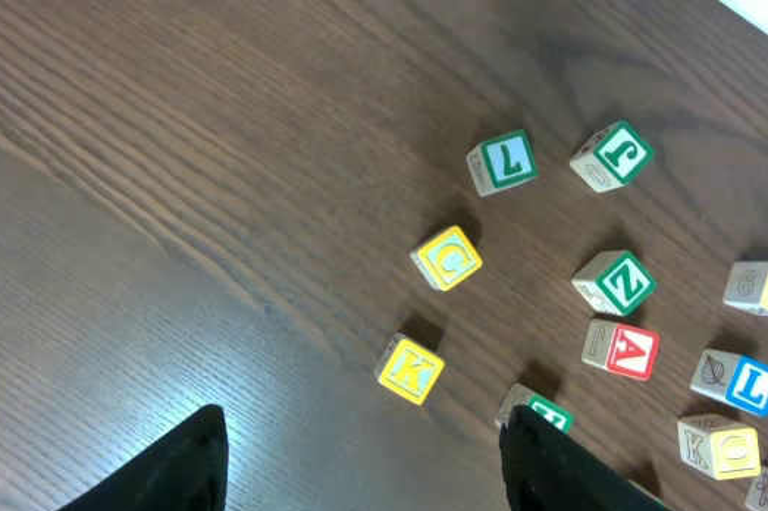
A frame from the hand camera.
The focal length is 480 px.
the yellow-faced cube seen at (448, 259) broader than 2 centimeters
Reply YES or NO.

YES

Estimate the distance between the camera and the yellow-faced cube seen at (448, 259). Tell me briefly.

28 centimeters, roughly.

